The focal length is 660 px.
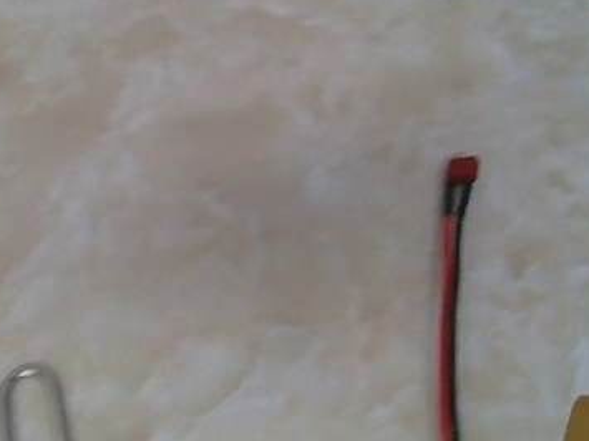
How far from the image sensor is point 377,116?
321 millimetres

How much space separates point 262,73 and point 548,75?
145mm

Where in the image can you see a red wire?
(450, 344)

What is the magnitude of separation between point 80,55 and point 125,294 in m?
0.133

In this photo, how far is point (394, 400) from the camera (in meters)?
0.263

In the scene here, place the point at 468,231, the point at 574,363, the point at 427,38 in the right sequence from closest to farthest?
the point at 574,363 → the point at 468,231 → the point at 427,38

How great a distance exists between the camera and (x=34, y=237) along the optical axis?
0.282 metres

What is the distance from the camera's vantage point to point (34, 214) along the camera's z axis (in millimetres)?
286

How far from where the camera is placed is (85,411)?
0.253m

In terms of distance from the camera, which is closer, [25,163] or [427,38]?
[25,163]

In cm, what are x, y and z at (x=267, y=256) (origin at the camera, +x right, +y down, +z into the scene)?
(-1.2, 1.5, 28.6)

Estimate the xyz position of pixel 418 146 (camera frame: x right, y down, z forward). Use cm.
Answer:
(5.9, -3.5, 31.5)

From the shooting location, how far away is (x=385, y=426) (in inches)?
10.20

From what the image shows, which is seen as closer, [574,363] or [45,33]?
[574,363]

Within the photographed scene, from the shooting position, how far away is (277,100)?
32.1 cm

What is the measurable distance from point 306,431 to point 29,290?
129 mm

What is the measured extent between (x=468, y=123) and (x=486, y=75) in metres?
0.033

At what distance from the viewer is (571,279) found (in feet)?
0.955
